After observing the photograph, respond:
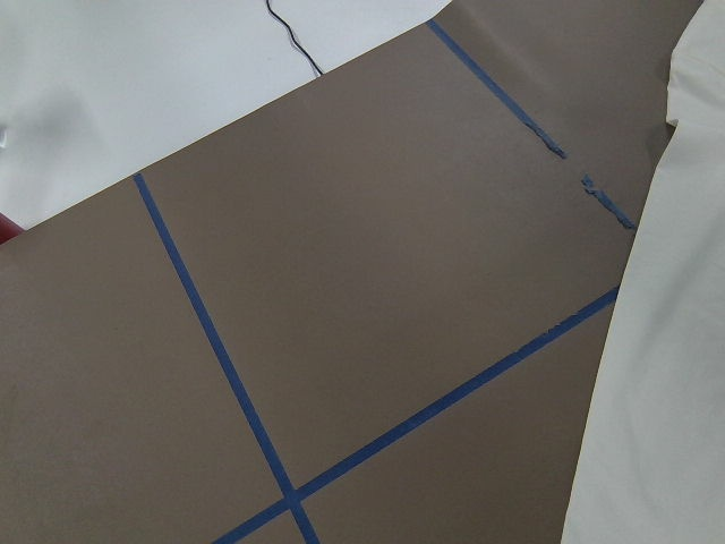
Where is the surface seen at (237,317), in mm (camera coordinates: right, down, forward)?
(-124, 42, 518)

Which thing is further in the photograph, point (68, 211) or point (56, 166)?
point (56, 166)

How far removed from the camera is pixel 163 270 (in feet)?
1.80

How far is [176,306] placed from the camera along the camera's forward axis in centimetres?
53.0

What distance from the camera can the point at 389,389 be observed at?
0.47 metres

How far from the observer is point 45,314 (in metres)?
0.54

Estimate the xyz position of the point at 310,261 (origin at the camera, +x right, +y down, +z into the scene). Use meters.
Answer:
(-0.053, -0.014, 0.535)

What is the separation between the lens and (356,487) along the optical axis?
1.454 ft

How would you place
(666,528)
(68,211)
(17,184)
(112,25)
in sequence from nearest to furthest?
1. (666,528)
2. (68,211)
3. (17,184)
4. (112,25)

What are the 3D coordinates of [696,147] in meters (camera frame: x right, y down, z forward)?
(0.342, -0.131, 0.540)

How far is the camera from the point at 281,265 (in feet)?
1.76

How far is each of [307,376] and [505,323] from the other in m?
0.19

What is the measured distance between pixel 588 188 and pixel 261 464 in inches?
16.27

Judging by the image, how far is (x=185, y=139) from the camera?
750mm

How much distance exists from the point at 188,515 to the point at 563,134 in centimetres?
52.2

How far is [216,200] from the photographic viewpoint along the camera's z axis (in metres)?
0.58

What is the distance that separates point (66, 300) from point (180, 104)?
1.206ft

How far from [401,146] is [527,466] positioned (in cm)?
34.6

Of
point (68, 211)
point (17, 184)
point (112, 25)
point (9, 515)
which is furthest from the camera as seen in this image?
point (112, 25)

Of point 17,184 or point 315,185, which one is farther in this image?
point 17,184

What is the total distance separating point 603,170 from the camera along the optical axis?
543mm

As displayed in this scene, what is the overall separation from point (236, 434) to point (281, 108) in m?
0.37

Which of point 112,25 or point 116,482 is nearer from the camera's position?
point 116,482
